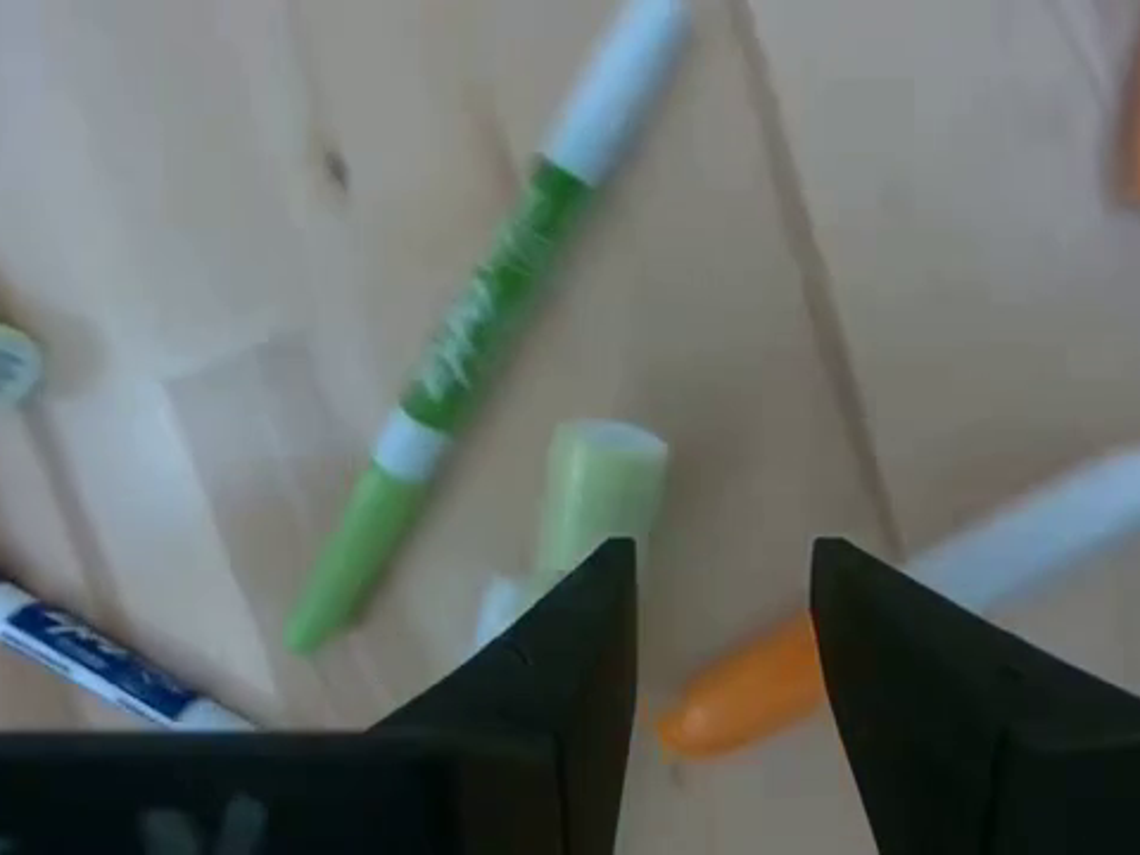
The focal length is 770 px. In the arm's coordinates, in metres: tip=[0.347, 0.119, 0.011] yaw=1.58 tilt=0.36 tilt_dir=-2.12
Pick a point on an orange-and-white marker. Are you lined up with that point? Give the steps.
Orange-and-white marker: pixel (1041, 533)
Where the gripper would land: (752, 522)
Error right in the image ≈ 0.044 m
Error up in the image ≈ 0.003 m
Image right, in the arm's axes = (cos(yaw), sin(yaw)) = (cos(1.58), sin(1.58)) = (-0.009, 1.000)
Image up, in the arm's axes = (-sin(yaw), cos(yaw)) = (-1.000, -0.009)
Move = error right × image right + error up × image up = 0.044 × (-0.009, 1.000) + 0.003 × (-1.000, -0.009) = (-0.003, 0.044) m
New position = tip + move = (0.347, 0.119) + (-0.003, 0.044) = (0.344, 0.163) m
Distance to move = √((-0.003)² + 0.044²) = 0.044 m
Lined up (within 0.02 m)? 0.044 ≥ 0.02, so no
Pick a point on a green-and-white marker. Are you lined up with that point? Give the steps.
Green-and-white marker: pixel (471, 333)
Where the gripper would land: (752, 522)
Error right in the image ≈ -0.047 m
Error up in the image ≈ 0.031 m
Image right, in the arm's axes = (cos(yaw), sin(yaw)) = (cos(1.58), sin(1.58)) = (-0.009, 1.000)
Image up, in the arm's axes = (-sin(yaw), cos(yaw)) = (-1.000, -0.009)
Move = error right × image right + error up × image up = -0.047 × (-0.009, 1.000) + 0.031 × (-1.000, -0.009) = (-0.031, -0.047) m
New position = tip + move = (0.347, 0.119) + (-0.031, -0.047) = (0.316, 0.072) m
Distance to move = √((-0.031)² + (-0.047)²) = 0.056 m
Lined up (within 0.02 m)? 0.056 ≥ 0.02, so no
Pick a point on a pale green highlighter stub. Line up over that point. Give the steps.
Pale green highlighter stub: pixel (599, 495)
Where the gripper would land: (752, 522)
Error right in the image ≈ -0.024 m
Error up in the image ≈ 0.005 m
Image right, in the arm's axes = (cos(yaw), sin(yaw)) = (cos(1.58), sin(1.58)) = (-0.009, 1.000)
Image up, in the arm's axes = (-sin(yaw), cos(yaw)) = (-1.000, -0.009)
Move = error right × image right + error up × image up = -0.024 × (-0.009, 1.000) + 0.005 × (-1.000, -0.009) = (-0.005, -0.024) m
New position = tip + move = (0.347, 0.119) + (-0.005, -0.024) = (0.342, 0.095) m
Distance to move = √((-0.005)² + (-0.024)²) = 0.025 m
Lined up already (within 0.02 m)? 0.025 ≥ 0.02, so no
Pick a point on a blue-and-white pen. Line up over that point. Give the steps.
Blue-and-white pen: pixel (43, 630)
Where the gripper would land: (752, 522)
Error right in the image ≈ -0.155 m
Error up in the image ≈ -0.036 m
Image right, in the arm's axes = (cos(yaw), sin(yaw)) = (cos(1.58), sin(1.58)) = (-0.009, 1.000)
Image up, in the arm's axes = (-sin(yaw), cos(yaw)) = (-1.000, -0.009)
Move = error right × image right + error up × image up = -0.155 × (-0.009, 1.000) + (-0.036) × (-1.000, -0.009) = (0.037, -0.155) m
New position = tip + move = (0.347, 0.119) + (0.037, -0.155) = (0.384, -0.036) m
Distance to move = √(0.037² + (-0.155)²) = 0.159 m
Lined up already (within 0.02 m)? 0.159 ≥ 0.02, so no
